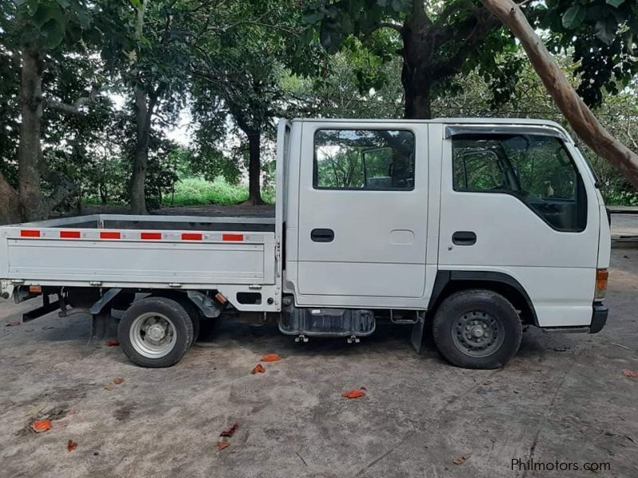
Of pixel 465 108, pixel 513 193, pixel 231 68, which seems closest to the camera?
pixel 513 193

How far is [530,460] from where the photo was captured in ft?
10.4

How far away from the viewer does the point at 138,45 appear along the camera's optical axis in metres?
7.47

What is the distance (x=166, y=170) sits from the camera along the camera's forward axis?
19.2m

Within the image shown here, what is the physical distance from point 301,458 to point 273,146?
23002mm

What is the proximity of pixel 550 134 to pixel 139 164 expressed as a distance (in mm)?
13819

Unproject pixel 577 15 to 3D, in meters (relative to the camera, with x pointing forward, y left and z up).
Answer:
(4.44, -2.34, 2.02)

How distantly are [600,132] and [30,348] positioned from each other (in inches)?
231

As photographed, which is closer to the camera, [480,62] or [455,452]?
[455,452]

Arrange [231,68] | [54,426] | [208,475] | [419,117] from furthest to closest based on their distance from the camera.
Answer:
[231,68]
[419,117]
[54,426]
[208,475]

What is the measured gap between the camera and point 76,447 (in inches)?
128

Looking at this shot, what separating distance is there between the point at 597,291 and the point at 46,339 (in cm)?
568

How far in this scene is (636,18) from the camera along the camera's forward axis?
14.7ft

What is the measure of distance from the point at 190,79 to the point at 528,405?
36.0ft

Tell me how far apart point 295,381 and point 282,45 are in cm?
1057

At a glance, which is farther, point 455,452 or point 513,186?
point 513,186

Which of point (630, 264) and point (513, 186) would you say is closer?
point (513, 186)

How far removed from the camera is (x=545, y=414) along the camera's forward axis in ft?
12.3

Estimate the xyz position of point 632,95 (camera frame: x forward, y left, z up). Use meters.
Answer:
(18.72, -11.95, 5.48)

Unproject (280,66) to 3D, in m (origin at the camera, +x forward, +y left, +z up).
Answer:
(16.44, 1.29, 5.77)

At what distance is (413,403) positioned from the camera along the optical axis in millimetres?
3934

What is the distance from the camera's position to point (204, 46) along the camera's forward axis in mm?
12727

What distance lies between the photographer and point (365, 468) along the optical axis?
10.00 ft
